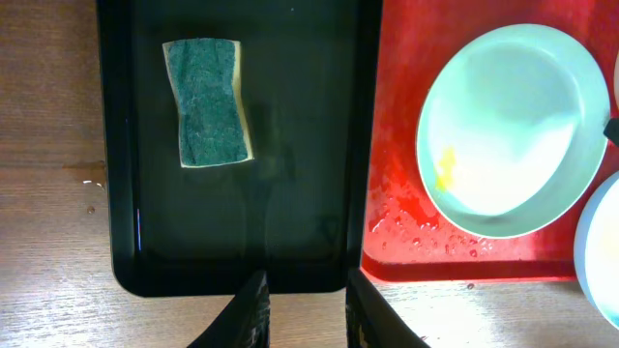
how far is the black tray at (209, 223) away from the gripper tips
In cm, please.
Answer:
19.3 centimetres away.
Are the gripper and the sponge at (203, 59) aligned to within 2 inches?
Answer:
no
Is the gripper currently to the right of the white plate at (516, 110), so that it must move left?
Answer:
no
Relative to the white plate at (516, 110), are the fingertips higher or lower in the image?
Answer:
The fingertips are lower in the image.
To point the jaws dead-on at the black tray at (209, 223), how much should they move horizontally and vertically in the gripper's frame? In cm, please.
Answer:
Go 8.6 centimetres to the left and 8.3 centimetres down.
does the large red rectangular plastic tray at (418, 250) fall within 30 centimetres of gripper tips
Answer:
yes
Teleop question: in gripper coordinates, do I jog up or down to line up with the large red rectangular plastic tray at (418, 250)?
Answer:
The gripper should go down.
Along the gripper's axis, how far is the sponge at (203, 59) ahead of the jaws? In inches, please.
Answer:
Looks like 6.4 inches.
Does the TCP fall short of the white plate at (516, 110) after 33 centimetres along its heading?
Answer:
no
